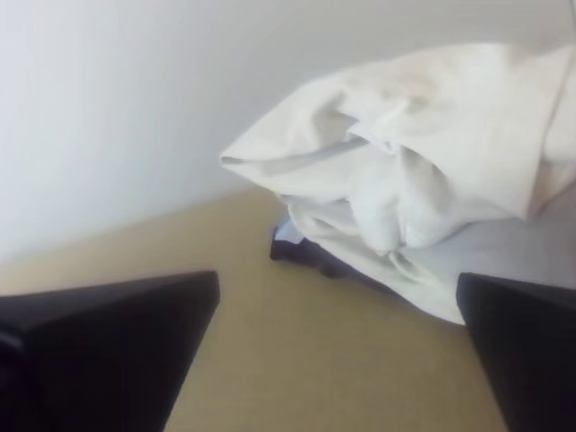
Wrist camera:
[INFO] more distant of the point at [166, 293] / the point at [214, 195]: The point at [214, 195].
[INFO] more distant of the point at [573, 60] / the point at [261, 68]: The point at [261, 68].
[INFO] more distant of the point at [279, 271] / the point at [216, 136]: The point at [216, 136].
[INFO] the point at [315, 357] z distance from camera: 25.3 centimeters.
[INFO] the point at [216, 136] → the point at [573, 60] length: 63.6 centimeters.
